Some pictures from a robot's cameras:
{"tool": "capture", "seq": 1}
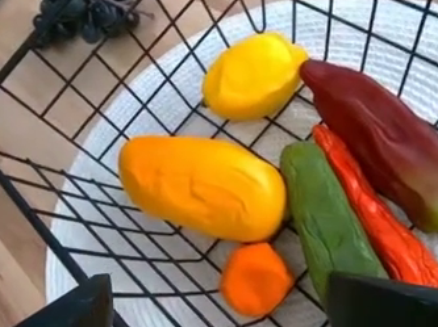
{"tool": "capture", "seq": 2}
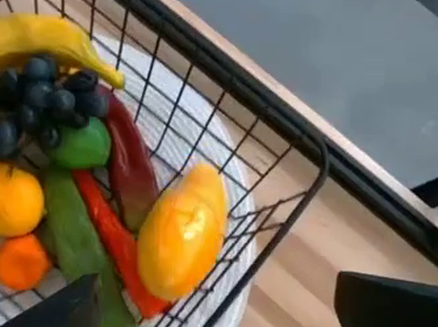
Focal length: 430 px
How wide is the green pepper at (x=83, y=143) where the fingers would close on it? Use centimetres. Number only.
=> 3.2
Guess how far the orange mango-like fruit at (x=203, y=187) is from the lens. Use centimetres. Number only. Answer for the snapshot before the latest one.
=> 24.5
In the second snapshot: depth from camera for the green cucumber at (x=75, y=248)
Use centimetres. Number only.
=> 31.5
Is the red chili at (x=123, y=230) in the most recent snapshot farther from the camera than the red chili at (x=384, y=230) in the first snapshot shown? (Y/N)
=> Y
